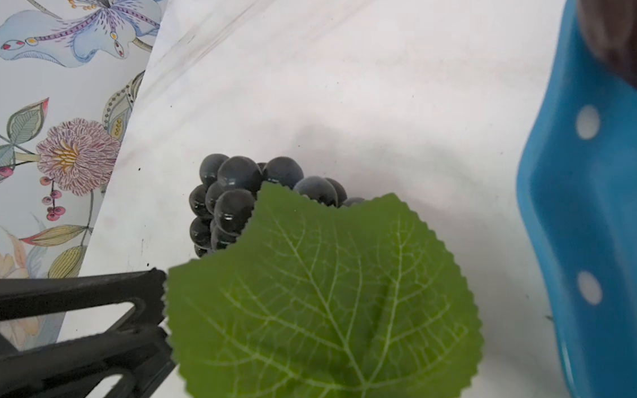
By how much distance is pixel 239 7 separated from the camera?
318 millimetres

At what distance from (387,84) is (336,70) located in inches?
1.59

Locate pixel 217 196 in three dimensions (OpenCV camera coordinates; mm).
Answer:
(-40, -1, 161)

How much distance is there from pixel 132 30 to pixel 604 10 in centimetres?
55.1

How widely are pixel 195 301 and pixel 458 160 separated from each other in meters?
0.098

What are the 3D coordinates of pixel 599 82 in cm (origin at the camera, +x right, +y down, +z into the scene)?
(7.3, -2.8, 9.0)

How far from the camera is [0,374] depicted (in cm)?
10.5

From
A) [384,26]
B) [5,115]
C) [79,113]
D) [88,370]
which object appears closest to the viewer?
[88,370]

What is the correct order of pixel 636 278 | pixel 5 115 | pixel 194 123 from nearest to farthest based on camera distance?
pixel 636 278, pixel 194 123, pixel 5 115

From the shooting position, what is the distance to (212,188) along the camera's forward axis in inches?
6.60

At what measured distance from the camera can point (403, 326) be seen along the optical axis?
8.2 centimetres

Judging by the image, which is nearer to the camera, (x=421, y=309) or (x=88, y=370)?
(x=421, y=309)

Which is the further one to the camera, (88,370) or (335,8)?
(335,8)

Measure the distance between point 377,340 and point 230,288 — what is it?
1.33 inches

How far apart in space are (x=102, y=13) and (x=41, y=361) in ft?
1.606

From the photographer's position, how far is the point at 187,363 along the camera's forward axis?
0.076 metres

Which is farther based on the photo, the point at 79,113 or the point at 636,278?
the point at 79,113

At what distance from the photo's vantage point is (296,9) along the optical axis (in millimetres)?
250

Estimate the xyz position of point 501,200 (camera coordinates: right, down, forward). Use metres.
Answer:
(0.061, 0.001, 0.119)

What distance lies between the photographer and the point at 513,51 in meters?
0.128

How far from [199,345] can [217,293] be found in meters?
0.011

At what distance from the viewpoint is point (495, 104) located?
129 millimetres

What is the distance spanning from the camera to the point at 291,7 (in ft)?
0.838
